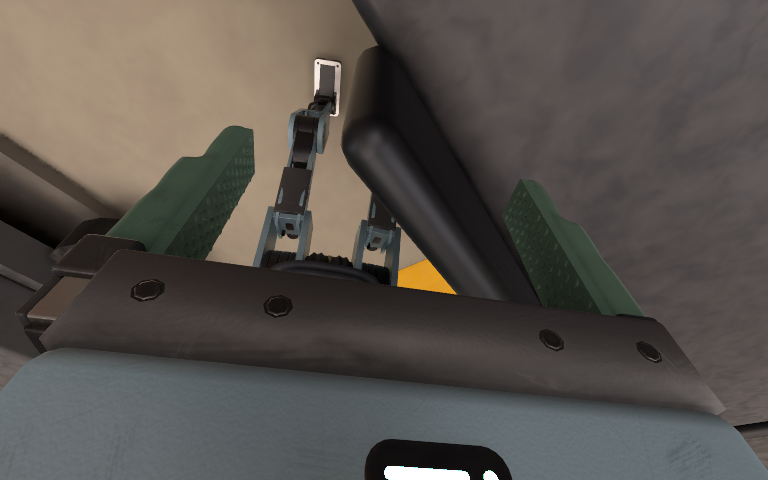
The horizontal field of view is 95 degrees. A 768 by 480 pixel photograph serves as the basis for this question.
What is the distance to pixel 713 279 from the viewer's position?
0.491 m

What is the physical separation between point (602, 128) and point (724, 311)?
43.6 centimetres

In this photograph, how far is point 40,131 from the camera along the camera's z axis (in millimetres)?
1415

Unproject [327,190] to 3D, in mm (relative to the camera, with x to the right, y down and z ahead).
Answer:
(-257, -225, 1599)

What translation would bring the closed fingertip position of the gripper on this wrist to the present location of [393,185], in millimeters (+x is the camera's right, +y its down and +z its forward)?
(4, -6, 68)

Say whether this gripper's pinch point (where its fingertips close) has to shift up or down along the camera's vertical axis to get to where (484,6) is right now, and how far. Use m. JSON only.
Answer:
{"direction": "up", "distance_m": 0.152}

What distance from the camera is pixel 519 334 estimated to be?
0.066m

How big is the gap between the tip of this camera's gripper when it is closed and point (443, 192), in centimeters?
10.5

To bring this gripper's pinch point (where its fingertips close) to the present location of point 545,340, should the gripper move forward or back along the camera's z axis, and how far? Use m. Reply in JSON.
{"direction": "back", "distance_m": 0.085}

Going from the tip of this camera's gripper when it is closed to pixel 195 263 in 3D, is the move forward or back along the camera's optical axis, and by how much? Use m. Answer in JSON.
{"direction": "back", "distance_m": 0.087}

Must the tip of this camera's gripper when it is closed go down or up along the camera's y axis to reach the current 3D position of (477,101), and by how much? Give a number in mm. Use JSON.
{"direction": "up", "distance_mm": 99}

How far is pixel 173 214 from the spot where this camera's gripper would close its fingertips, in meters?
0.085

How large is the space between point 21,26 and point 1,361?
3.878 ft

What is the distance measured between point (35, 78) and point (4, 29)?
0.512 ft

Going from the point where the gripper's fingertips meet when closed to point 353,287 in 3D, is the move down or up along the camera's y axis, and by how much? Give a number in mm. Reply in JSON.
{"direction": "down", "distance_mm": 37}

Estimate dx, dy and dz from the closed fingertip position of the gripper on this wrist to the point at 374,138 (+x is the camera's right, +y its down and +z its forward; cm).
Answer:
(-0.7, -3.1, 5.1)

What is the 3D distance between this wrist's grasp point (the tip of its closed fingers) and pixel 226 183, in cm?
6.5

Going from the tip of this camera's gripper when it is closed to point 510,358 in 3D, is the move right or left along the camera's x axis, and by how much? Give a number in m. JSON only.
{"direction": "right", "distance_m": 0.020}

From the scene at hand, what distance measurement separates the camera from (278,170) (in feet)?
5.013

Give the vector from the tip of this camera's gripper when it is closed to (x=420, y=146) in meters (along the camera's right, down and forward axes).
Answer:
(0.023, -0.037, 0.092)
